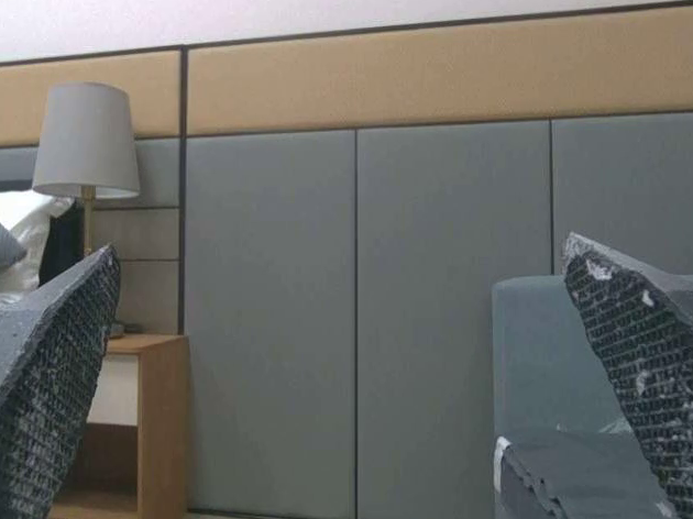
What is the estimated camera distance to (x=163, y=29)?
66.26 inches

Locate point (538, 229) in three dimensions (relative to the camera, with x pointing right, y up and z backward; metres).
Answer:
(0.517, 0.062, -1.509)

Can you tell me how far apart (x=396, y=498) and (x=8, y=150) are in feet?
5.003

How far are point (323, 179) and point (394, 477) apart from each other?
2.181 feet

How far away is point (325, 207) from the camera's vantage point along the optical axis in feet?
5.146

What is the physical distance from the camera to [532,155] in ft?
4.986

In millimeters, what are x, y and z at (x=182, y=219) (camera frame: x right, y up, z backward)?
(-509, 92, -1616)

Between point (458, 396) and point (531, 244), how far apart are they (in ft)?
1.213

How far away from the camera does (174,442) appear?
4.911ft

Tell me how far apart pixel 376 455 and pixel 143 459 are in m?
0.634

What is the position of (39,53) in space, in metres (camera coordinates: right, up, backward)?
(-1.052, 0.530, -1.730)

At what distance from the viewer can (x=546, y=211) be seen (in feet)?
4.954

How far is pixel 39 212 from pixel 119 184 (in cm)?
29.6

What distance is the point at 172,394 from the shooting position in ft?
4.891

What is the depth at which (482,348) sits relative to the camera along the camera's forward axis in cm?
151.0

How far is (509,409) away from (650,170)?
63.1 centimetres

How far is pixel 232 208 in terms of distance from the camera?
160.1cm

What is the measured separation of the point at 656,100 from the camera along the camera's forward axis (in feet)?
4.944
